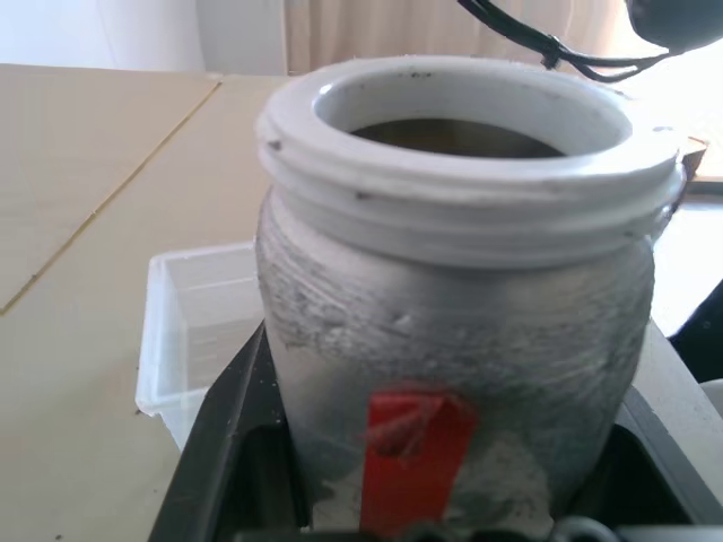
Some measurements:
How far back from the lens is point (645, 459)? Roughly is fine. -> 6 cm
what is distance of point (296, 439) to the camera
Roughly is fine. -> 6 cm
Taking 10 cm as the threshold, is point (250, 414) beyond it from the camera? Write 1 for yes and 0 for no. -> 0
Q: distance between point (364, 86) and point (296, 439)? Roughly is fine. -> 5 cm
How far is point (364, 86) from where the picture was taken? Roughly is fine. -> 6 cm
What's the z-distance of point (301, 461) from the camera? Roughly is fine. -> 6 cm
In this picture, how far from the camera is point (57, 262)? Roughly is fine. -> 30 cm
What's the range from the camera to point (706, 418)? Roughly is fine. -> 22 cm
